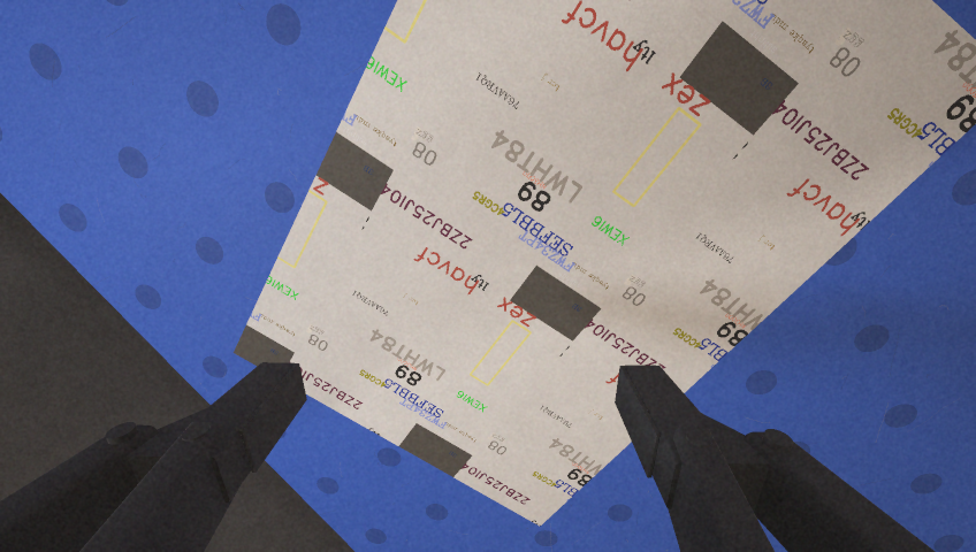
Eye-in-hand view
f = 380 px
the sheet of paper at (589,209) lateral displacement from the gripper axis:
2 in right.
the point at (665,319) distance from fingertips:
5 in.
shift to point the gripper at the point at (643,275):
3 in right, 0 in up.
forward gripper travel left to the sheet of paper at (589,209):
3 in.
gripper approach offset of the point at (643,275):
3 in.
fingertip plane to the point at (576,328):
3 in.
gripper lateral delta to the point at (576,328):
2 in right.
